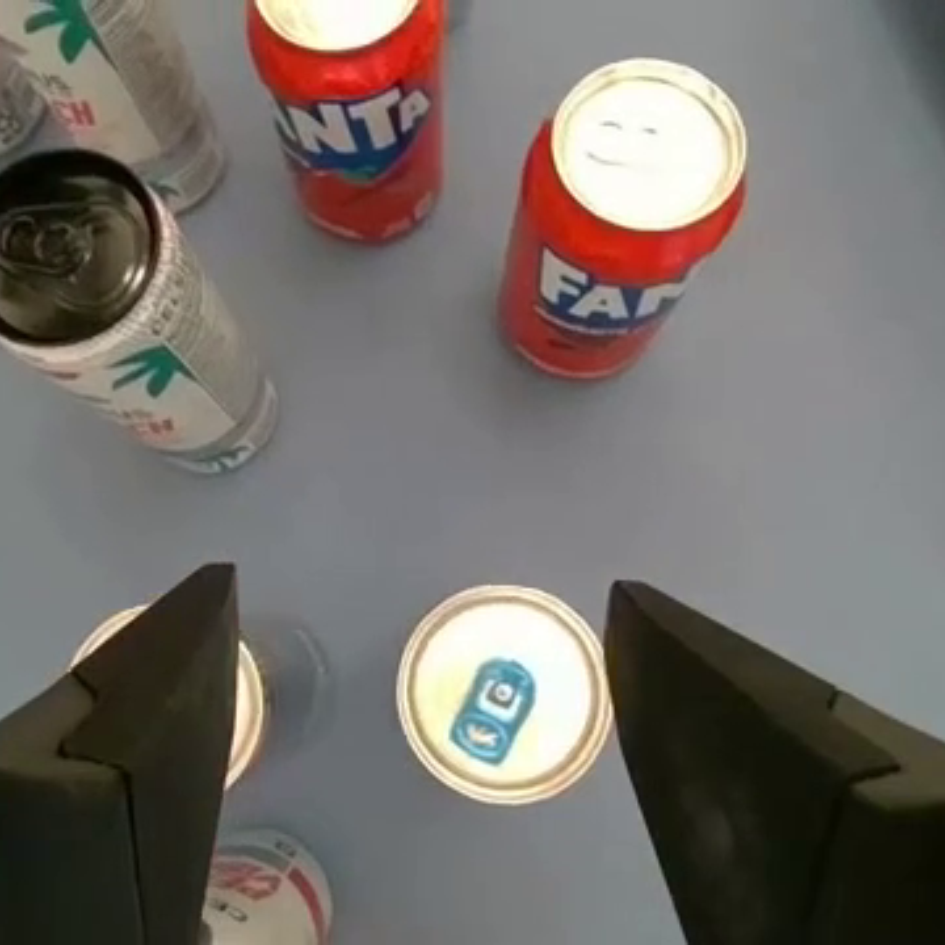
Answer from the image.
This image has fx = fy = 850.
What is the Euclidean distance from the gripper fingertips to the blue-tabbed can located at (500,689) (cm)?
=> about 10 centimeters
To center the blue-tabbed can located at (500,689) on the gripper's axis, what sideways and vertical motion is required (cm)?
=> 3 centimeters right, then 6 centimeters down
